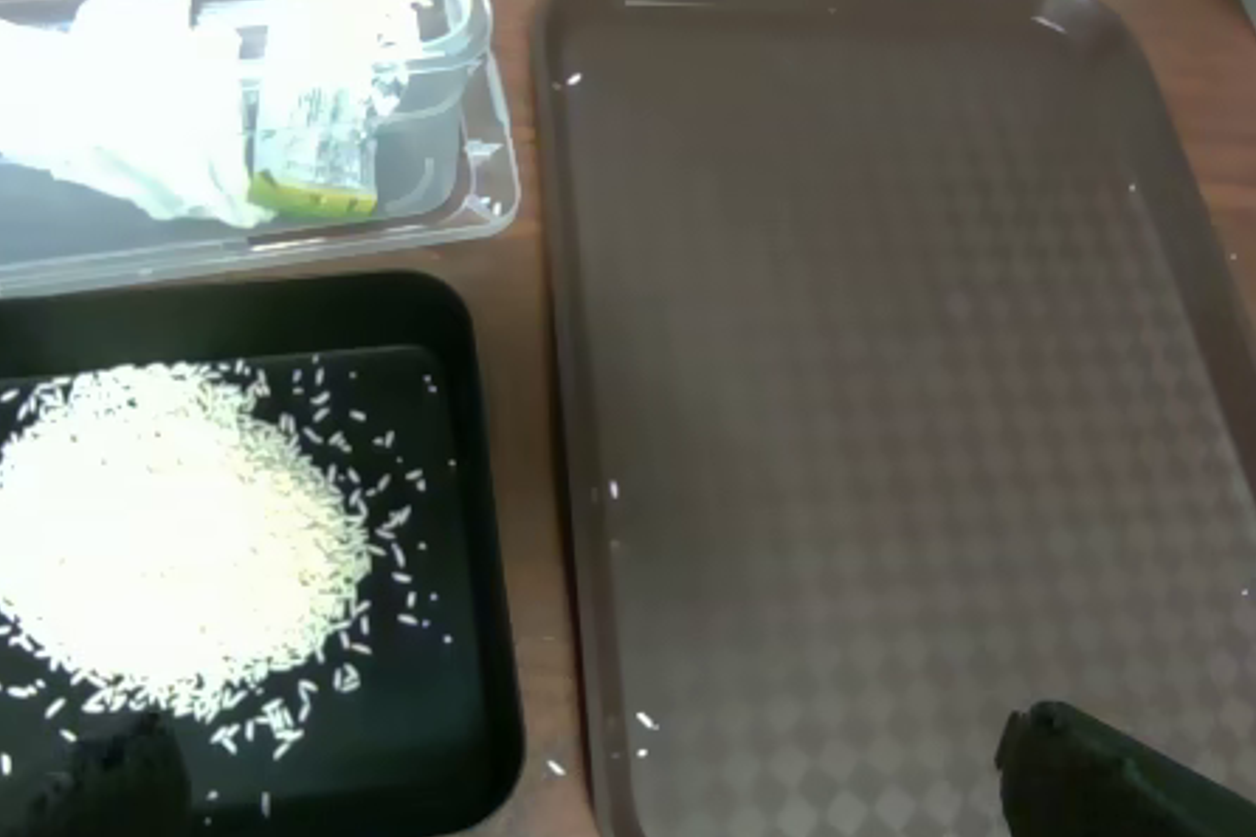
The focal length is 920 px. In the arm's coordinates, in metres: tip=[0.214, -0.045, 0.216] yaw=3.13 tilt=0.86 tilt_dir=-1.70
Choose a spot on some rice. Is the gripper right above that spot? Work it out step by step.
Rice: pixel (176, 573)
Going straight down, the gripper lands at: (492, 792)
Error right in the image ≈ -0.112 m
Error up in the image ≈ 0.069 m
Image right, in the arm's axes = (cos(yaw), sin(yaw)) = (cos(3.13), sin(3.13)) = (-1.000, 0.012)
Image up, in the arm's axes = (-sin(yaw), cos(yaw)) = (-0.012, -1.000)
Move = error right · image right + error up · image up = -0.112 · (-1.000, 0.012) + 0.069 · (-0.012, -1.000) = (0.111, -0.070) m
Target = tip + move = (0.214, -0.045) + (0.111, -0.070) = (0.325, -0.115) m
Length of the move = √(0.111² + (-0.070)²) = 0.131 m
Lined up (within 0.02 m)? 0.131 ≥ 0.02, so no
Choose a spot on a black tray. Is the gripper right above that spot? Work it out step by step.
Black tray: pixel (482, 550)
Going straight down, the gripper lands at: (492, 792)
Error right in the image ≈ -0.007 m
Error up in the image ≈ 0.080 m
Image right, in the arm's axes = (cos(yaw), sin(yaw)) = (cos(3.13), sin(3.13)) = (-1.000, 0.012)
Image up, in the arm's axes = (-sin(yaw), cos(yaw)) = (-0.012, -1.000)
Move = error right · image right + error up · image up = -0.007 · (-1.000, 0.012) + 0.080 · (-0.012, -1.000) = (0.006, -0.080) m
Target = tip + move = (0.214, -0.045) + (0.006, -0.080) = (0.220, -0.125) m
Length of the move = √(0.006² + (-0.080)²) = 0.080 m
Lined up (within 0.02 m)? 0.080 ≥ 0.02, so no
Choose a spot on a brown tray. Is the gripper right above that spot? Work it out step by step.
Brown tray: pixel (950, 432)
Going straight down, the gripper lands at: (492, 792)
Error right in the image ≈ 0.179 m
Error up in the image ≈ 0.139 m
Image right, in the arm's axes = (cos(yaw), sin(yaw)) = (cos(3.13), sin(3.13)) = (-1.000, 0.012)
Image up, in the arm's axes = (-sin(yaw), cos(yaw)) = (-0.012, -1.000)
Move = error right · image right + error up · image up = 0.179 · (-1.000, 0.012) + 0.139 · (-0.012, -1.000) = (-0.181, -0.137) m
Target = tip + move = (0.214, -0.045) + (-0.181, -0.137) = (0.033, -0.182) m
Length of the move = √((-0.181)² + (-0.137)²) = 0.227 m
Lined up (within 0.02 m)? 0.227 ≥ 0.02, so no
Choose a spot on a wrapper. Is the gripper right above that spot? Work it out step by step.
Wrapper: pixel (325, 66)
Going straight down, the gripper lands at: (492, 792)
Error right in the image ≈ -0.073 m
Error up in the image ≈ 0.233 m
Image right, in the arm's axes = (cos(yaw), sin(yaw)) = (cos(3.13), sin(3.13)) = (-1.000, 0.012)
Image up, in the arm's axes = (-sin(yaw), cos(yaw)) = (-0.012, -1.000)
Move = error right · image right + error up · image up = -0.073 · (-1.000, 0.012) + 0.233 · (-0.012, -1.000) = (0.070, -0.234) m
Target = tip + move = (0.214, -0.045) + (0.070, -0.234) = (0.284, -0.279) m
Length of the move = √(0.070² + (-0.234)²) = 0.244 m
Lined up (within 0.02 m)? 0.244 ≥ 0.02, so no
